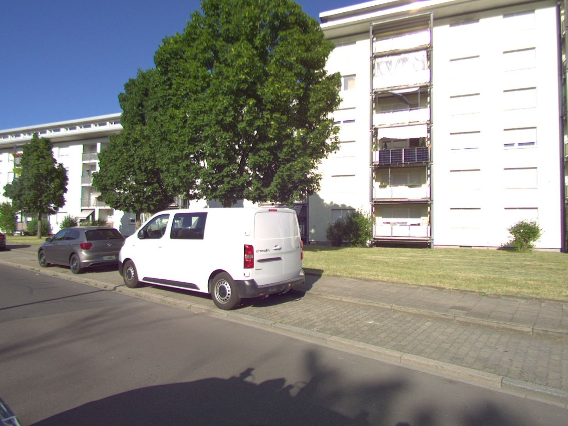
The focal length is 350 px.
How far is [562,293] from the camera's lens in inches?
277

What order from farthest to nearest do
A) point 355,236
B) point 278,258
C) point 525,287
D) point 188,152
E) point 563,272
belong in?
point 355,236 → point 188,152 → point 563,272 → point 525,287 → point 278,258

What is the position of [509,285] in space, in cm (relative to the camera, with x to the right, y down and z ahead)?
(483, 152, 796)

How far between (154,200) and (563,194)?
27.2 meters

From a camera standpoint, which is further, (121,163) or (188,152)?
(121,163)

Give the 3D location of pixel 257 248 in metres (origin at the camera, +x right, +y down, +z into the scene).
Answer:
(-0.48, 0.61, 6.22)

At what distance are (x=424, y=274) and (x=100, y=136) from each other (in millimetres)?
41216

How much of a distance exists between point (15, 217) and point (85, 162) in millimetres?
9934

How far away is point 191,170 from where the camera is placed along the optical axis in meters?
13.8

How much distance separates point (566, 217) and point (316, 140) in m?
20.0

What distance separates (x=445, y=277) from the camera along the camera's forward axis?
355 inches

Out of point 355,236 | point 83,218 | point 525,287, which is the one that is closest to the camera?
point 525,287

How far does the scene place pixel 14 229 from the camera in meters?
39.6

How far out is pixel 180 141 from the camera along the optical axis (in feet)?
44.1

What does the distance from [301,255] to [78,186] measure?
43317 millimetres

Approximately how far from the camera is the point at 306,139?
50.4 feet

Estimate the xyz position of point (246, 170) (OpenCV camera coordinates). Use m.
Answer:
(-1.68, -1.87, 15.90)

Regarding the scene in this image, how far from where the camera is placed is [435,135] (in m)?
27.8

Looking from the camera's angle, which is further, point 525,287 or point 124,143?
point 124,143

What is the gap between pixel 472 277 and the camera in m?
9.19

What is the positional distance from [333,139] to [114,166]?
14.1 metres

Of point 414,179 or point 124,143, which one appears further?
point 414,179

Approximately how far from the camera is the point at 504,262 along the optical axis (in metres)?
13.7
